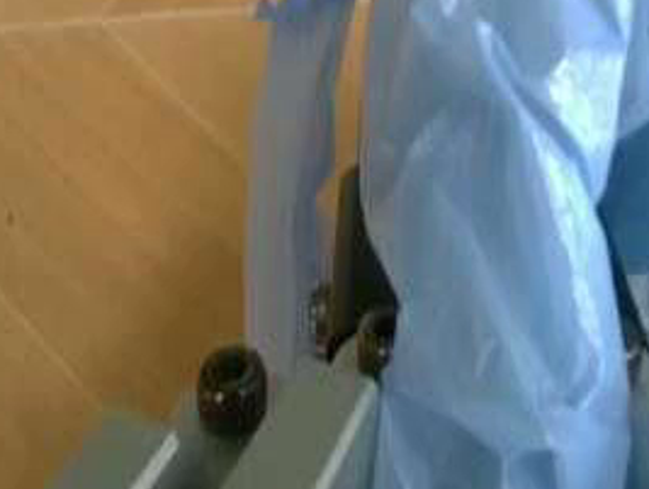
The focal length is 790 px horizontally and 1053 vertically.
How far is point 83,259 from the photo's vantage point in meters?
0.464

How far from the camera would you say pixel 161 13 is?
1.728ft

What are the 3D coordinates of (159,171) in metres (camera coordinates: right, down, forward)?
(-0.099, -0.034, 0.486)

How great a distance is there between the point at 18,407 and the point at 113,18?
19.8cm

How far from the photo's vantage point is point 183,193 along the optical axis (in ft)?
1.582

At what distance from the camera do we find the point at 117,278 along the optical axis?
46.1cm

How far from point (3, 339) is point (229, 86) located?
0.173m

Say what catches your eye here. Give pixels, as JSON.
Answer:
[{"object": "crinkly blue bag", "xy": [589, 40]}]

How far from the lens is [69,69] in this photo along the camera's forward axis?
508 millimetres

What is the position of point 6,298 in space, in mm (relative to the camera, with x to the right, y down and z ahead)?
(-176, 21, 453)

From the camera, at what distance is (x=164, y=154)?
49.0 centimetres

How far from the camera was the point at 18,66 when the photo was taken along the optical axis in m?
0.506

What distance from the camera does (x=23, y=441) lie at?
428 mm
